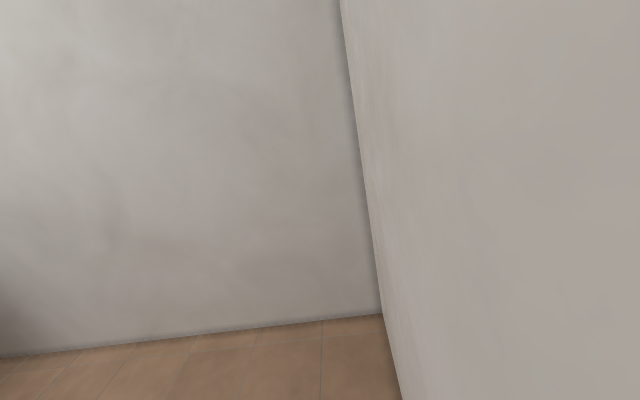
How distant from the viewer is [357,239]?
1.15 metres

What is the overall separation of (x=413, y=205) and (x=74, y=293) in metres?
1.63

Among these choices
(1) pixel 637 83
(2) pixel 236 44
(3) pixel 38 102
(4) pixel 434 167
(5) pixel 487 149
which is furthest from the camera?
(3) pixel 38 102

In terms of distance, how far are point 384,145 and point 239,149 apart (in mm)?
724

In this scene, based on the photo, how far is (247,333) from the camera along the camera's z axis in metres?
1.32

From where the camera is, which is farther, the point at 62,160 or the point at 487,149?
the point at 62,160

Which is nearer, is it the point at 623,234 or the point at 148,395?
the point at 623,234

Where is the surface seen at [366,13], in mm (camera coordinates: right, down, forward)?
(66, -266, 410)

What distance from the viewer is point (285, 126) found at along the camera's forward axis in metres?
1.01

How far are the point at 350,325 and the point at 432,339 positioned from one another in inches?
39.55

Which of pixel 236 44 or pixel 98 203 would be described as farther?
pixel 98 203

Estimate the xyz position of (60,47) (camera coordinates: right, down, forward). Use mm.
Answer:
(-853, -501, 945)

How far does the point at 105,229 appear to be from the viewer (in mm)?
1181

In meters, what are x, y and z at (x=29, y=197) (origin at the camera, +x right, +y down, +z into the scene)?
(-1.154, -0.010, 1.142)

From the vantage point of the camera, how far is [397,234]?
17.94 inches

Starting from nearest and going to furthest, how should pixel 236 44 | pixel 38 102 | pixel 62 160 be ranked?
pixel 236 44 → pixel 38 102 → pixel 62 160

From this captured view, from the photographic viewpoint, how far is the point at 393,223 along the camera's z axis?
0.48 m

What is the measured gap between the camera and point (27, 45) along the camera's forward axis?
0.95m

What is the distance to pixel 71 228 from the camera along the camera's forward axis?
1.19 meters

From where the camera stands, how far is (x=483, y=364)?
7.14 inches

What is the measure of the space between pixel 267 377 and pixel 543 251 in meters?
1.21

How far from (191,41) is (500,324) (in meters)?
1.09

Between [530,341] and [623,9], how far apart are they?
121mm
